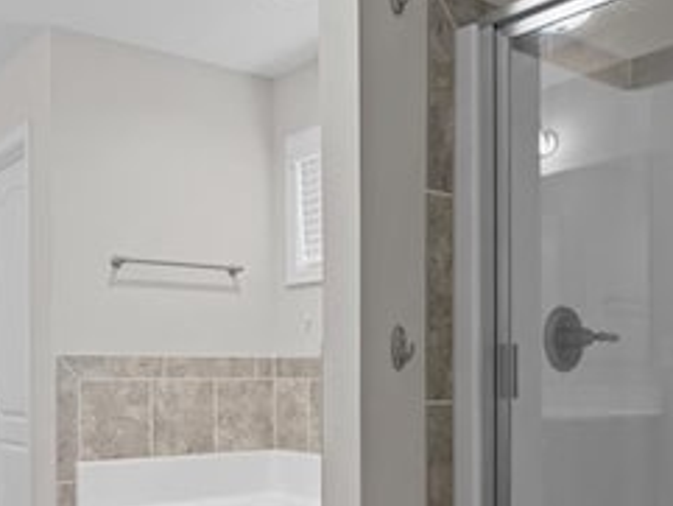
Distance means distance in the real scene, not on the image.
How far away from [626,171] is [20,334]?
2.42 meters

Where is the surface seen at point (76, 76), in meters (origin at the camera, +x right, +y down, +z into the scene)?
(-1.04, -0.70, 3.34)

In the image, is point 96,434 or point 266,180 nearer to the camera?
point 96,434

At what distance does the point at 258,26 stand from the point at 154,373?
4.71ft

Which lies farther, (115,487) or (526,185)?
(115,487)

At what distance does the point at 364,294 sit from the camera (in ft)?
6.57

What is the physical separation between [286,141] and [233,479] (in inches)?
60.0

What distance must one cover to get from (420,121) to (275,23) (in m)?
1.47

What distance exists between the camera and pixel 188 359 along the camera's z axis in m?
3.57

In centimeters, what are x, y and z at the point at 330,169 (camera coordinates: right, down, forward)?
(-3, -19, 209)

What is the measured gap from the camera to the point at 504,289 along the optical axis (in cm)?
222

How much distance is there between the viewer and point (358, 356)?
1.98 meters

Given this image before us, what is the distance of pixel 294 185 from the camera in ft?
12.8

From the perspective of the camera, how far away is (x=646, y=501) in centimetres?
227

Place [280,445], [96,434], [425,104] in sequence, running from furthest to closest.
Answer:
1. [280,445]
2. [96,434]
3. [425,104]

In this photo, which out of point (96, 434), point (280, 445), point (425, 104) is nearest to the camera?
point (425, 104)

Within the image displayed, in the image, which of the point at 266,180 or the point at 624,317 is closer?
the point at 624,317

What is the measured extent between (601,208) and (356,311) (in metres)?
0.72

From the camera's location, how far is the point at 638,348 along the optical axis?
2.25m

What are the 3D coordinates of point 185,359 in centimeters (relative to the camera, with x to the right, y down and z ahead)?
(-65, 45, 356)

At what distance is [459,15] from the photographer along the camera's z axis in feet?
7.70

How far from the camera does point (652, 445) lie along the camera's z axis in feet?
7.41

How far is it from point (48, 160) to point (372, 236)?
1.73 meters
